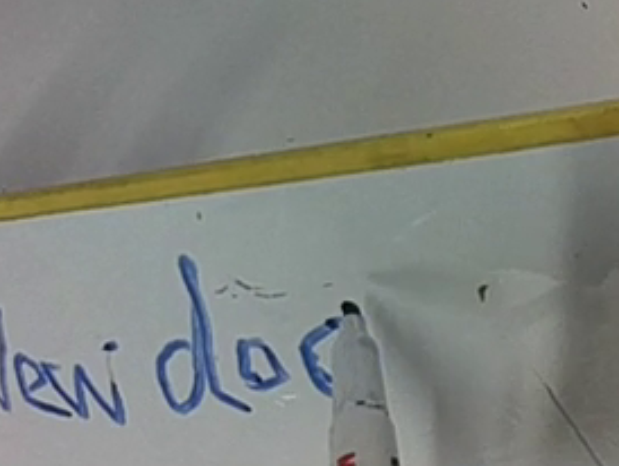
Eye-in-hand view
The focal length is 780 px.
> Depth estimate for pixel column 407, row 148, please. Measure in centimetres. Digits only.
14.3
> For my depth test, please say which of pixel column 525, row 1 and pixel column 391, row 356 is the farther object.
pixel column 525, row 1
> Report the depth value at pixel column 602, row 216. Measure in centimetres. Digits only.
13.7
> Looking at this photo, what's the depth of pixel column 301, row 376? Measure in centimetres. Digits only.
17.0
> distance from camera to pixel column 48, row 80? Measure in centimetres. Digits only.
58.2
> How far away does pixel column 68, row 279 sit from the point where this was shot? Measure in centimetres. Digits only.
18.0
